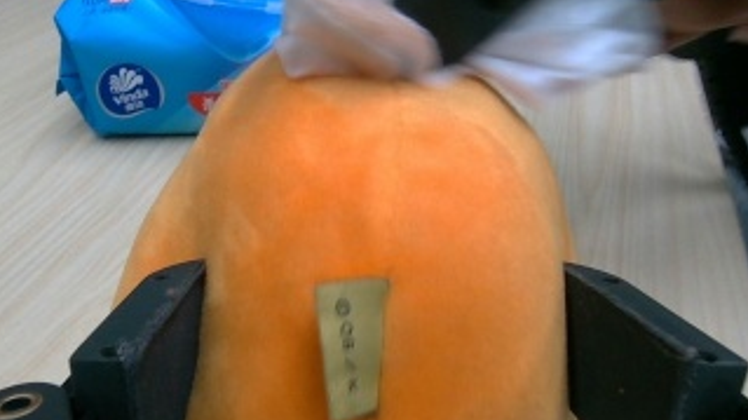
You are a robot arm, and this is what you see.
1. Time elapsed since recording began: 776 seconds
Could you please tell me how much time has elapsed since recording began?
776 seconds
2. Measure the little sticker label seen at (355, 350) for me, longest side.
Looks like 1.8 cm.
3. Give me the range from the camera to the little sticker label seen at (355, 350).
Approximately 6.9 cm.
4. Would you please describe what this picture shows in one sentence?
A soft-looking, rounded orange object with a small tag sits between two black gripper jaws, with a blue Vinda packet on a light wood-grain surface behind it and something whitish blurred at the top.
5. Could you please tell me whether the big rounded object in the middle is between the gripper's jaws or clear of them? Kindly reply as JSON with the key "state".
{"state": "between the jaws"}
